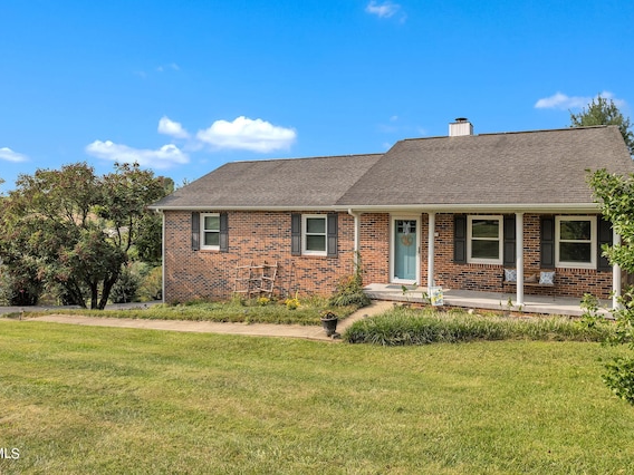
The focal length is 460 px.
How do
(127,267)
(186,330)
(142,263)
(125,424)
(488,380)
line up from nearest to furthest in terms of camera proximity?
(125,424), (488,380), (186,330), (127,267), (142,263)

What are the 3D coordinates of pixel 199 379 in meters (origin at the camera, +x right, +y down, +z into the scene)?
(-1.62, 1.95, 6.25)

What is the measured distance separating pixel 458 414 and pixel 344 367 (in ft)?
8.25

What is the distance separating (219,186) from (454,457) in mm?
15294

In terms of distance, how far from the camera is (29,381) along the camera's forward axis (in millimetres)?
6025

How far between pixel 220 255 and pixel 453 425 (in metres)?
12.7

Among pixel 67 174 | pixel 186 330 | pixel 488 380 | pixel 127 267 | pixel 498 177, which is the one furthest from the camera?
pixel 127 267

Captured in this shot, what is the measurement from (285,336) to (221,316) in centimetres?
284

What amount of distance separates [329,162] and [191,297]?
761 cm

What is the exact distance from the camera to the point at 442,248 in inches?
550

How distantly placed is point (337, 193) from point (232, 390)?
33.6ft

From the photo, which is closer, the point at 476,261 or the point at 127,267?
the point at 476,261

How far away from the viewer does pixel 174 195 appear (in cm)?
1778

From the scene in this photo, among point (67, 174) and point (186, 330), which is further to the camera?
point (67, 174)

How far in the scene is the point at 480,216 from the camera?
1340cm

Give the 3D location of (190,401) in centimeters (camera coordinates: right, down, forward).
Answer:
(-148, 193, 534)

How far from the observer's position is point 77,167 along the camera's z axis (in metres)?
18.0

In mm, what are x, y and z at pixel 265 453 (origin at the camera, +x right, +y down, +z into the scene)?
(-461, 1916, 4044)

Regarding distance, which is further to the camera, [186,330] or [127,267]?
[127,267]

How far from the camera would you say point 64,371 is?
21.6 feet

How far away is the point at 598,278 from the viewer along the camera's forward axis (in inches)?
477

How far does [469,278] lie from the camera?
536 inches

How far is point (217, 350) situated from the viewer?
857 cm
